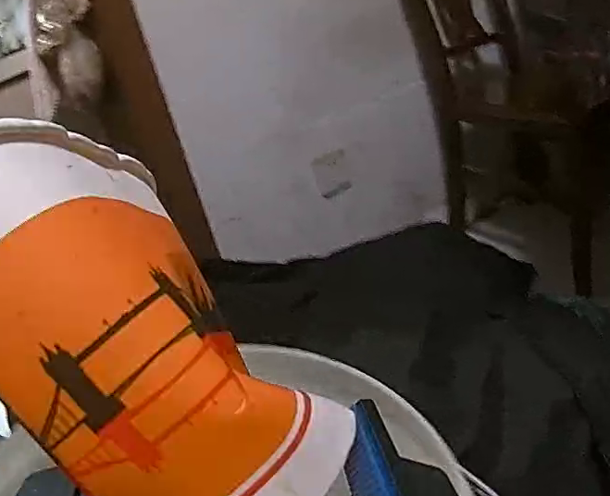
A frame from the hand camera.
what is distance of point (215, 180) to the camera
Use a full sentence. Point (215, 180) is at a depth of 110.4 centimeters.
What's the range from the camera to point (521, 99)? Use a full sentence. Point (521, 99) sits 121.0 centimeters from the camera.
Judge whether point (601, 303) lies more than 70 centimeters away from the camera. True or false? true
